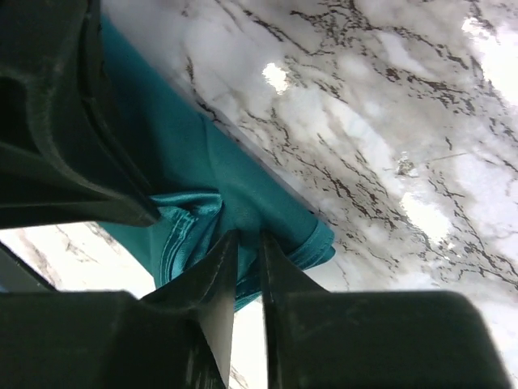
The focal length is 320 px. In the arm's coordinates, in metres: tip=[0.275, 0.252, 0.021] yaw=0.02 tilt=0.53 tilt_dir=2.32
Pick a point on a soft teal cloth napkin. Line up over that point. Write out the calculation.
Soft teal cloth napkin: at (213, 190)
Where the gripper would land: (248, 238)
Gap right in the picture ≈ -0.018 m
Gap up in the picture ≈ 0.020 m
Picture right, in the arm's axes = (cos(yaw), sin(yaw)) = (cos(0.02), sin(0.02)) = (1.000, 0.020)
Picture up, in the arm's axes = (-sin(yaw), cos(yaw)) = (-0.020, 1.000)
Move = gap right × picture right + gap up × picture up = -0.018 × (1.000, 0.020) + 0.020 × (-0.020, 1.000) = (-0.018, 0.020) m
Goal = tip + move = (0.275, 0.252) + (-0.018, 0.020) = (0.257, 0.272) m
Distance to move = √((-0.018)² + 0.020²) = 0.027 m
Lined up already (within 0.02 m)? 0.027 ≥ 0.02, so no
